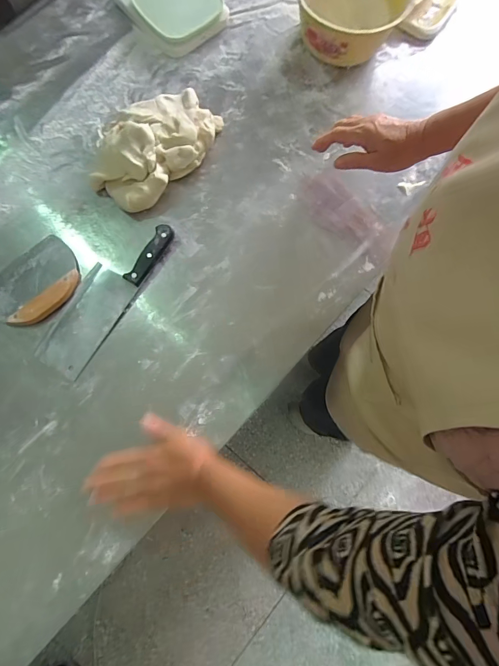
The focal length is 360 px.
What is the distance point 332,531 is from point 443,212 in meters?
0.27

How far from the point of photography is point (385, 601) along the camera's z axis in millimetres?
231

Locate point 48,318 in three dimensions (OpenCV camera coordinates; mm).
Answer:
(-312, -22, 560)

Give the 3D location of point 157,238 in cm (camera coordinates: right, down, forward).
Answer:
(-14.6, -14.9, 57.1)

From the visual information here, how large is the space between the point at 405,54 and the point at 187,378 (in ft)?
2.35

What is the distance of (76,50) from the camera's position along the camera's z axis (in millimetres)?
649

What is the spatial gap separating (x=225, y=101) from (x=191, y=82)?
0.07m

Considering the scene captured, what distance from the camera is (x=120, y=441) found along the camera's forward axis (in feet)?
1.74

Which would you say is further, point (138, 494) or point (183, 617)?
point (183, 617)

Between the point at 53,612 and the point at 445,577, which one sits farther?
the point at 53,612

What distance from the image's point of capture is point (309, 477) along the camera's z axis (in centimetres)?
122.7

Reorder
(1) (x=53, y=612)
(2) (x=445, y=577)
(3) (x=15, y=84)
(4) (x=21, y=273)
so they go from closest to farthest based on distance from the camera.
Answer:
1. (2) (x=445, y=577)
2. (1) (x=53, y=612)
3. (4) (x=21, y=273)
4. (3) (x=15, y=84)

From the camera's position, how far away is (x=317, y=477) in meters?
1.23

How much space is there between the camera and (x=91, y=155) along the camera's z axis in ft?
2.02

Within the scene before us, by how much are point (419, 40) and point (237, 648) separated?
64.73 inches

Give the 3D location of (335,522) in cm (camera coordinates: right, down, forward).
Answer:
(7.5, 16.7, 32.5)

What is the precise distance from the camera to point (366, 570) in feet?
0.82

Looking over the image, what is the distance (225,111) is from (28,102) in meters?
0.35

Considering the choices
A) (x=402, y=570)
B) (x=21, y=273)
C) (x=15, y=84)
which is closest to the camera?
(x=402, y=570)

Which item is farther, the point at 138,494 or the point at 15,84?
the point at 15,84

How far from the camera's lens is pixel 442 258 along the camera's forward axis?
0.725 feet

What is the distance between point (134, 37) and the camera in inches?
25.51

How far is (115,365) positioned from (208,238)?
251mm
